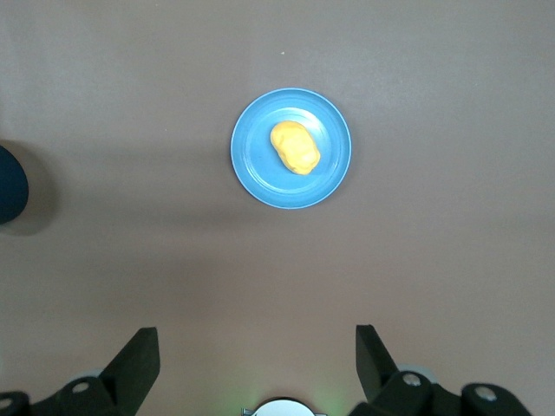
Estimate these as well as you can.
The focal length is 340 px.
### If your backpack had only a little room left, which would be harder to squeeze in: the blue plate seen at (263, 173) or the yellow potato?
the blue plate

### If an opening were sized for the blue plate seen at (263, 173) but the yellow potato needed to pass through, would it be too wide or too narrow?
too wide

